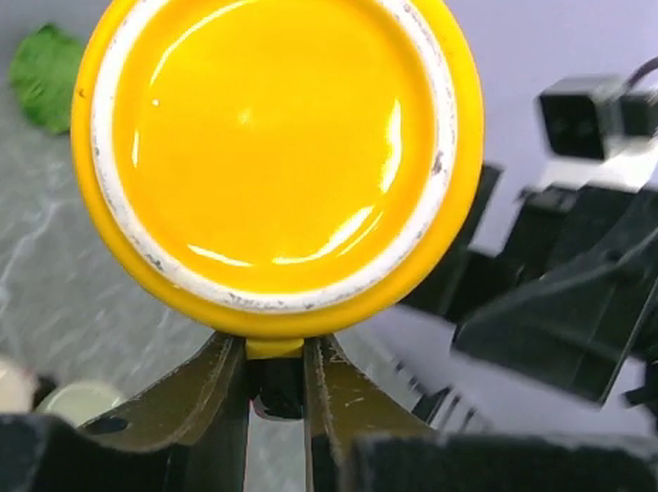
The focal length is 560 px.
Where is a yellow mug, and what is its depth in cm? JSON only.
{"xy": [278, 109], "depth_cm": 10.2}
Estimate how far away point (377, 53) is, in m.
0.100
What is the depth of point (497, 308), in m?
0.242
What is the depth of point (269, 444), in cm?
64.6
